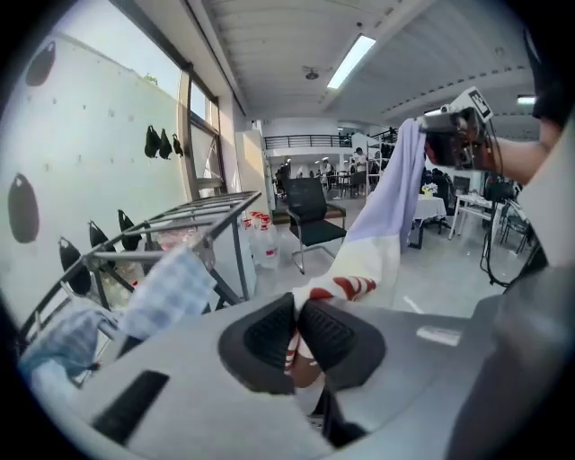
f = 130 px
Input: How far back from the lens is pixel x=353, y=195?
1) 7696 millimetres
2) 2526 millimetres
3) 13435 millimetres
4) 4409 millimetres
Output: 4) 4409 millimetres
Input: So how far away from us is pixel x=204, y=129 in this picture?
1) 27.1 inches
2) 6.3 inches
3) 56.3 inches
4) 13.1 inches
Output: 3) 56.3 inches
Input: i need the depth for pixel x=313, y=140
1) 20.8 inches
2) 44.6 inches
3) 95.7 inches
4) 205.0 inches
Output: 4) 205.0 inches
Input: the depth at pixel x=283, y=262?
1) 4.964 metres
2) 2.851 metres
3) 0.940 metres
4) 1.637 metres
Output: 4) 1.637 metres
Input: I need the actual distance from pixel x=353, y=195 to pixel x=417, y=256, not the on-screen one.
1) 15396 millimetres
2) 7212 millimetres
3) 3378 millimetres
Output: 3) 3378 millimetres
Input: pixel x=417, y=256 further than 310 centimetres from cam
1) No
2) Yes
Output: 1) No
